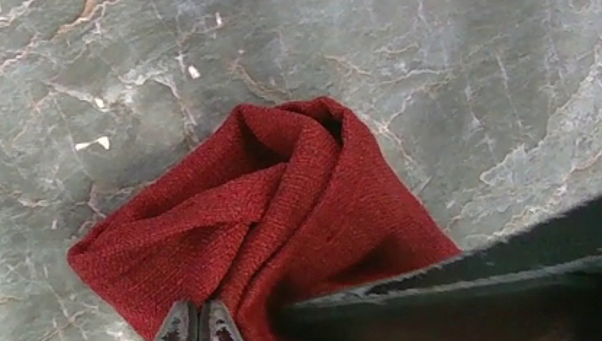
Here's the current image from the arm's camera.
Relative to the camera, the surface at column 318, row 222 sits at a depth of 16.0 centimetres.
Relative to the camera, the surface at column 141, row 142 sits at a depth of 16.9 centimetres.
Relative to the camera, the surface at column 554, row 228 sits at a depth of 13.4 centimetres.
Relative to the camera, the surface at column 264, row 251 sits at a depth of 15.2 centimetres.
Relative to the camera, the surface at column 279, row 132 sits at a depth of 16.1 centimetres.
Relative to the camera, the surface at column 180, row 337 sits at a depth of 11.2 centimetres.
